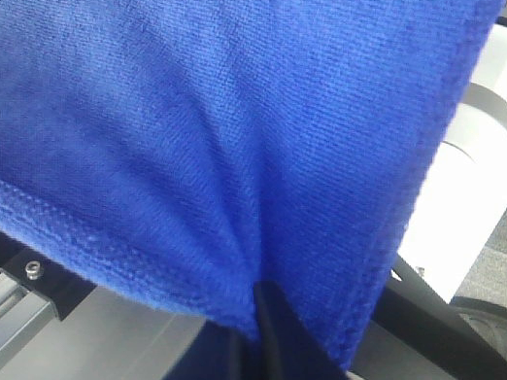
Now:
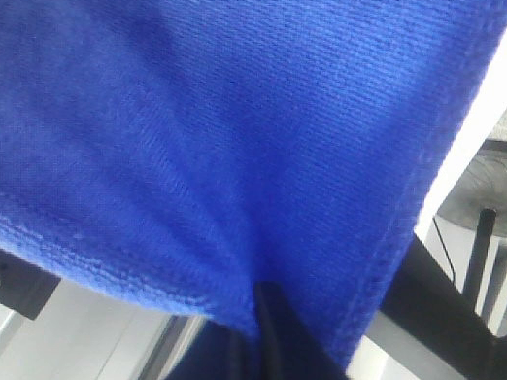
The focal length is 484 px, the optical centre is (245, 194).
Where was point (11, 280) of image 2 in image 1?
[50, 274]
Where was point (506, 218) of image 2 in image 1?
out of view
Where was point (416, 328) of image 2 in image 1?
[437, 355]
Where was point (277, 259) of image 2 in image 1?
moved
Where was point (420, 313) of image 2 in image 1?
[441, 343]
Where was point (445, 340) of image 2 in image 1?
[466, 367]
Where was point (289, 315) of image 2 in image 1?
on the gripper
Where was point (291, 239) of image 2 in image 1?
moved
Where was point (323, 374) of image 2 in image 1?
on the gripper
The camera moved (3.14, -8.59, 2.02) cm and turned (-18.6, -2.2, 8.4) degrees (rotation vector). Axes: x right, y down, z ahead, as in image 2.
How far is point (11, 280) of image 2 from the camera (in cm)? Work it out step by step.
In image 1: (50, 274)
Lens distortion: small
With the camera's turn undone = (50, 274) rotated by (18.6, 2.2, -8.4) degrees = (75, 142)
Shift in y = 142 - 280 = -138 px
Pixels from centre = 142 - 194 = -52 px
Depth = (focal length * move down - pixels from centre * move ahead) / shift = (484 * (-8.59) - (-52) * 2.02) / (-138) = (-4157.56 - (-105.04)) / (-138) = -4052.52 / (-138) = 29.4 cm
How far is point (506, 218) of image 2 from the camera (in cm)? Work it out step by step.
In image 1: out of view, so can't triangulate
Depth: about 135.5 cm
